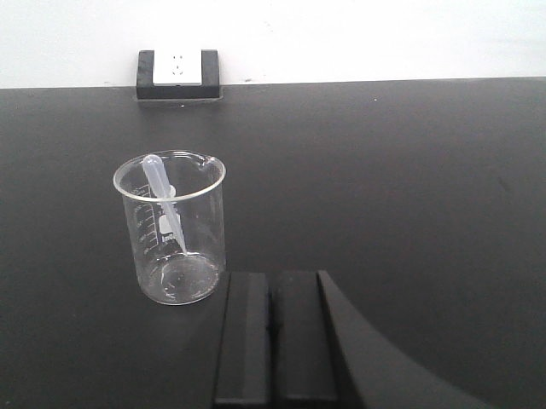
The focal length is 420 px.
Tell me the distance from the camera to the surface at <232, 97>. (Unit: millimetres) A rough figure will do.
Answer:
761 millimetres
What distance is the surface at <537, 33> from the camera at (millimetres)? A rough figure will do.
Answer:
835 millimetres
What depth does the camera see the black worktop seen at <384, 170> at (millimetres)? A rough figure will do.
Answer:
508 millimetres
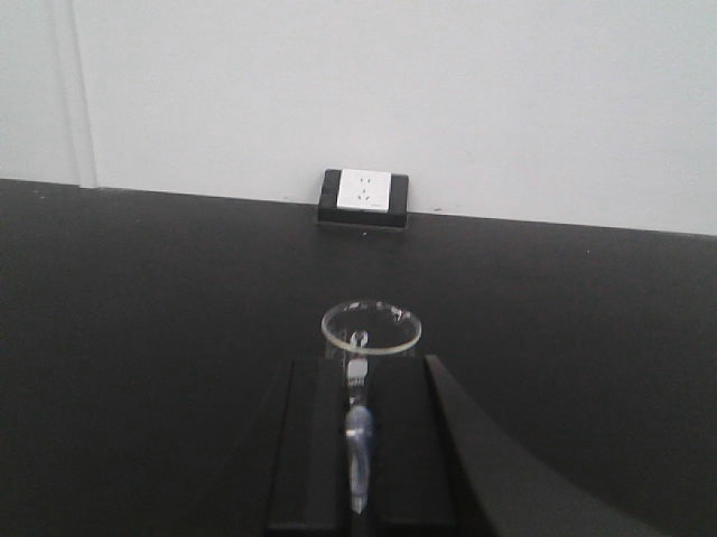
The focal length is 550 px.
Tell me the distance from the camera to the surface at <182, 36>. (Unit: millimetres) A rough figure will do.
Answer:
878 millimetres
What distance is the surface at <583, 356> from the camera at (millimetres)? A rough figure will do.
Answer:
561 millimetres
What depth does the camera see the surface at <449, 431> at (millimetres)? A rough figure will do.
Answer:
88 millimetres
